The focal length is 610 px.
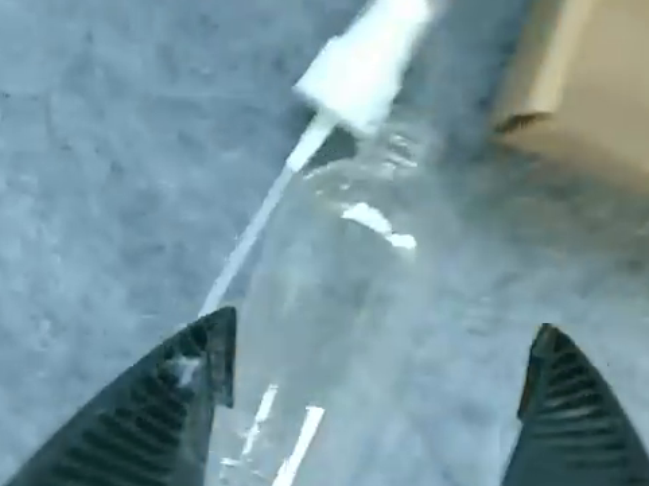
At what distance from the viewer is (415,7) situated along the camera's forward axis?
152 millimetres

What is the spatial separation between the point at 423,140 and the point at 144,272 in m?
0.09

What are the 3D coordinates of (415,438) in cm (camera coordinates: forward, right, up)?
(17.5, 2.5, -5.5)

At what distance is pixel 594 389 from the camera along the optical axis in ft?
0.35

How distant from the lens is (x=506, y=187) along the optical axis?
167 millimetres

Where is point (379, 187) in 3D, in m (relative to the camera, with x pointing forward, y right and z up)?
(0.169, 0.015, 0.015)

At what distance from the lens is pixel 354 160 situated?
16.9 centimetres

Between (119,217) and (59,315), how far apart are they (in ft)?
0.11

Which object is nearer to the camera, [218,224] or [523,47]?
[523,47]

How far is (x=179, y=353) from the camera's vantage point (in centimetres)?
10.6

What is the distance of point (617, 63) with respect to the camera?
0.16m

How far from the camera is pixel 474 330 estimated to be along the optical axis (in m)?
0.17

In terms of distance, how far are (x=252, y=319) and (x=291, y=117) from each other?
59mm

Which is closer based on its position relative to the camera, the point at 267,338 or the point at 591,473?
the point at 591,473

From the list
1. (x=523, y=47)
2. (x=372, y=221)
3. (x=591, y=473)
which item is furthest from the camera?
(x=372, y=221)

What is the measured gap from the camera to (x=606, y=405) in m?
0.10

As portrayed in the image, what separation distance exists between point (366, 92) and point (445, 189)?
0.04 m

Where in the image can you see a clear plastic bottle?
(323, 268)
